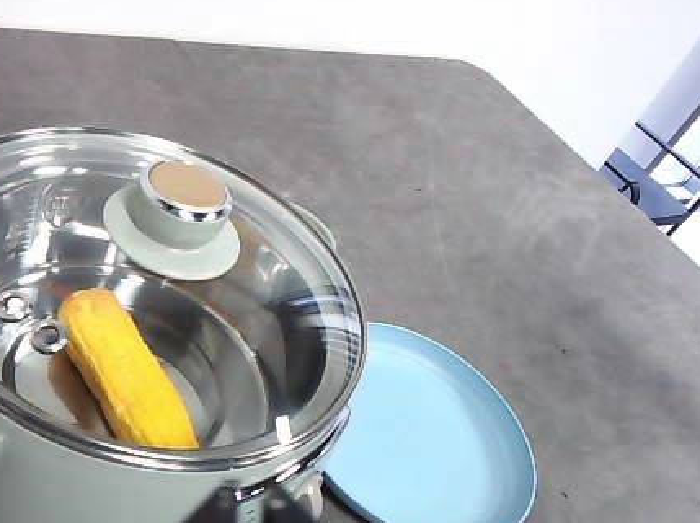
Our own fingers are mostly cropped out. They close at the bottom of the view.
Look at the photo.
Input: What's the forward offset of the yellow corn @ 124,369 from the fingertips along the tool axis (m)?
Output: Around 0.259 meters forward.
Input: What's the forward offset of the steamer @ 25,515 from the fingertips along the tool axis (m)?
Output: Around 0.180 meters forward.
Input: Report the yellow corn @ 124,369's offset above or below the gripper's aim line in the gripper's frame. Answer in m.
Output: Move 0.076 meters down.
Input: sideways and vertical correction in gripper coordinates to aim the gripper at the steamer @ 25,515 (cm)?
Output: You'd move 10.4 centimeters to the left and 11.8 centimeters down.
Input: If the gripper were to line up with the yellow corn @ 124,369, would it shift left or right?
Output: Pretty sure it's left.
